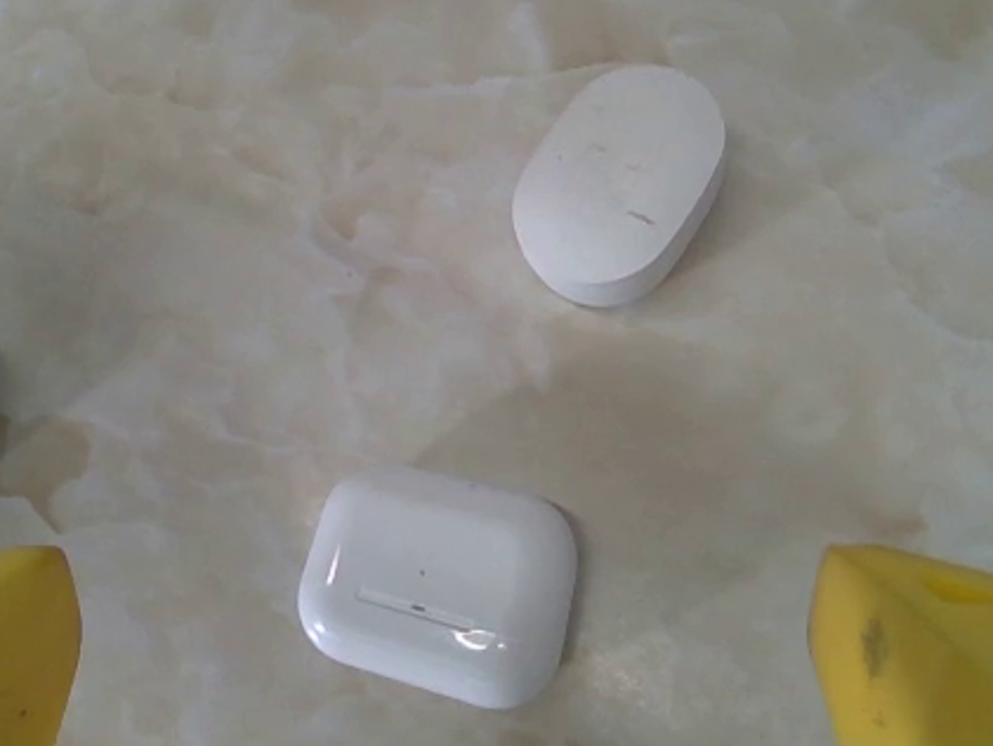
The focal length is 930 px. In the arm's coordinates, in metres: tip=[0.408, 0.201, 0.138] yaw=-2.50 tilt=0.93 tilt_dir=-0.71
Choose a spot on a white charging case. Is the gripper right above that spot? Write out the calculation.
White charging case: at (435, 589)
Going straight down, the gripper lands at: (601, 646)
Offset right in the picture ≈ -0.032 m
Offset up in the picture ≈ 0.011 m
Picture right, in the arm's axes = (cos(yaw), sin(yaw)) = (cos(-2.50), sin(-2.50)) = (-0.801, -0.598)
Picture up, in the arm's axes = (-sin(yaw), cos(yaw)) = (0.598, -0.801)
Move = offset right × picture right + offset up × picture up = -0.032 × (-0.801, -0.598) + 0.011 × (0.598, -0.801) = (0.032, 0.010) m
Target = tip + move = (0.408, 0.201) + (0.032, 0.010) = (0.440, 0.211) m
Distance to move = √(0.032² + 0.010²) = 0.034 m
Lined up (within 0.02 m)? 0.034 ≥ 0.02, so no
